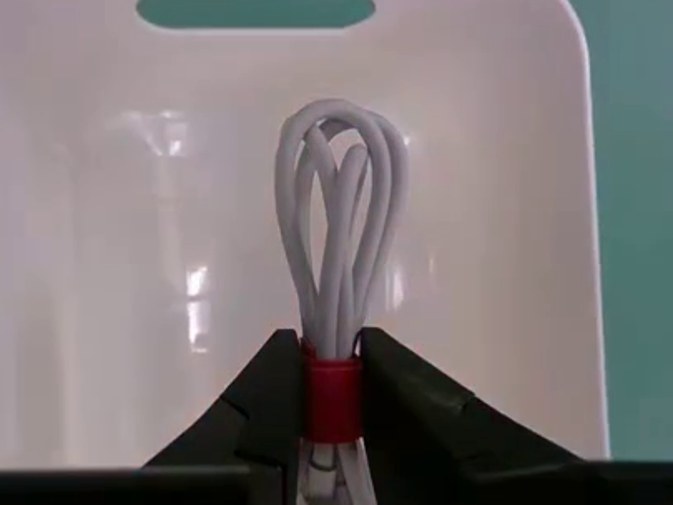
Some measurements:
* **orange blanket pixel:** Not found.
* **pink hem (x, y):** No pink hem in view.
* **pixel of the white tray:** column 58, row 304
